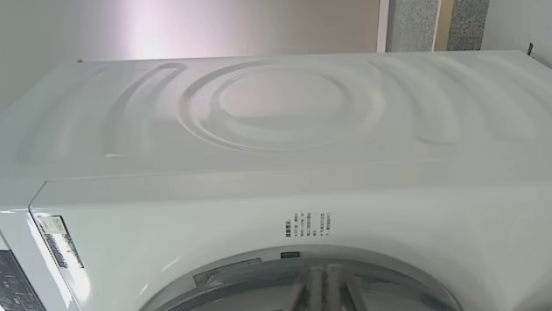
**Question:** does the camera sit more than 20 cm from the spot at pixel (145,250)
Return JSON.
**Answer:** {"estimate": true}

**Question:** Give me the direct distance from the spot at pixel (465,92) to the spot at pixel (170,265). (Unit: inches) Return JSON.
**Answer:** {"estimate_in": 18.3}

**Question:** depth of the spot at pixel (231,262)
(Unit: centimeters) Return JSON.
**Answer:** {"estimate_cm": 46.2}

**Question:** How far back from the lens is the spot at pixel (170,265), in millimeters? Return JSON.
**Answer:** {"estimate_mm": 462}

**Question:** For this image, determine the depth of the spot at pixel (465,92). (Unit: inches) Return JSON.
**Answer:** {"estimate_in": 24.1}

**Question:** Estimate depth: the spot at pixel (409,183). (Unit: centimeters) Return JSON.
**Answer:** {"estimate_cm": 42.5}

